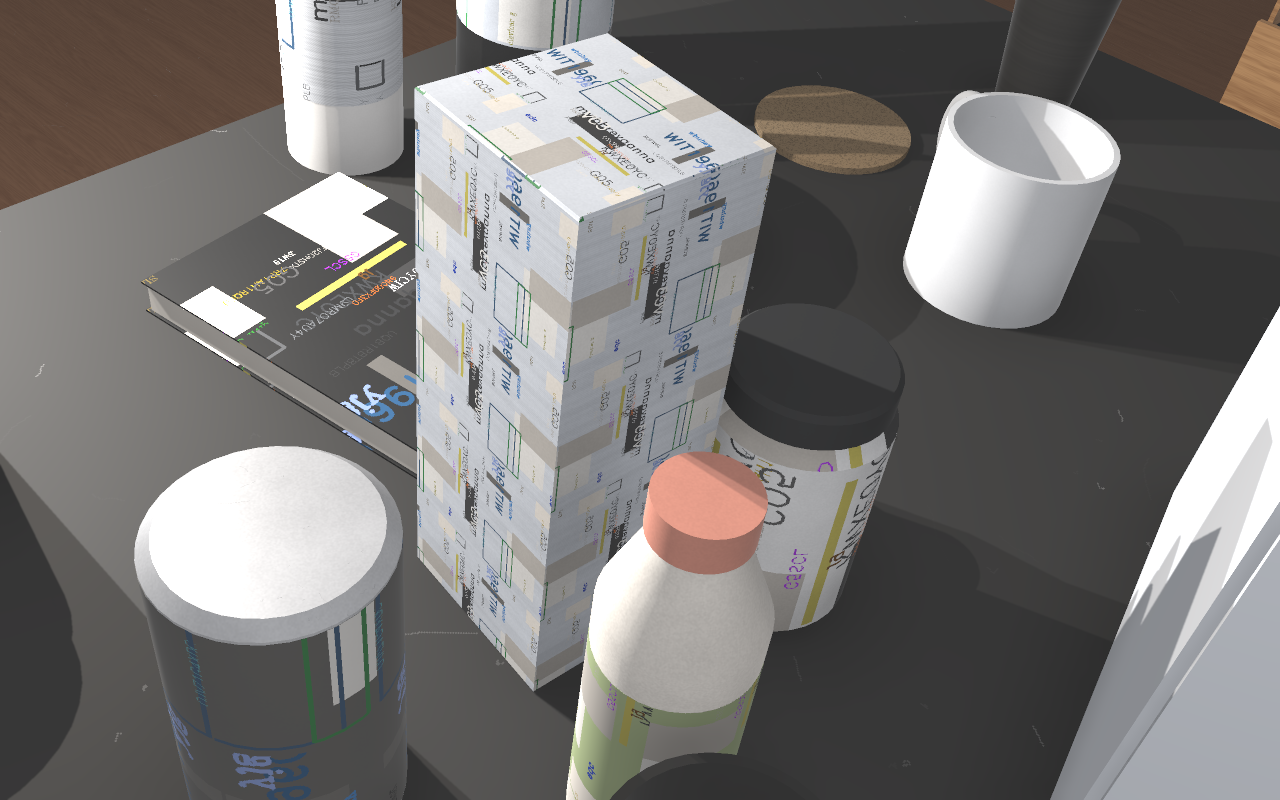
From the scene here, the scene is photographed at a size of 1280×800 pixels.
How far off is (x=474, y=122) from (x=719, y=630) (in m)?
0.15

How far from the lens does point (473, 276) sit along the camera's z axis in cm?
36.2

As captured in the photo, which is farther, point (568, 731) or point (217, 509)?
point (568, 731)

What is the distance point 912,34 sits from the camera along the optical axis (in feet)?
2.80

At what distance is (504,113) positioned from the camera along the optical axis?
341 millimetres

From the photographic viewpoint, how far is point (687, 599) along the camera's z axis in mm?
322

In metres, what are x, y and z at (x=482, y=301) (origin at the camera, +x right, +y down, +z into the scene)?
(-0.045, -0.028, 0.363)

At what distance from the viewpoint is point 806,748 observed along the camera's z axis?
437 millimetres

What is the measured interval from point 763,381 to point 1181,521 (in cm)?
16.7

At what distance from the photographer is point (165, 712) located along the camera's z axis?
1.376 feet

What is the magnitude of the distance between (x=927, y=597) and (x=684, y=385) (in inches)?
6.49

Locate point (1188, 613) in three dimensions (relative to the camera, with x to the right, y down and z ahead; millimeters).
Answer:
(137, 53, 320)

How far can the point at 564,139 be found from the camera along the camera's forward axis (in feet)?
1.10

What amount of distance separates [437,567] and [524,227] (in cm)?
17.8

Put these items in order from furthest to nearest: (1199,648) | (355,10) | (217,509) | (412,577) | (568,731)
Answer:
(355,10)
(412,577)
(568,731)
(217,509)
(1199,648)

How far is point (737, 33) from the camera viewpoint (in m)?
0.82

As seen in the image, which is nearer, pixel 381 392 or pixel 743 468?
pixel 743 468
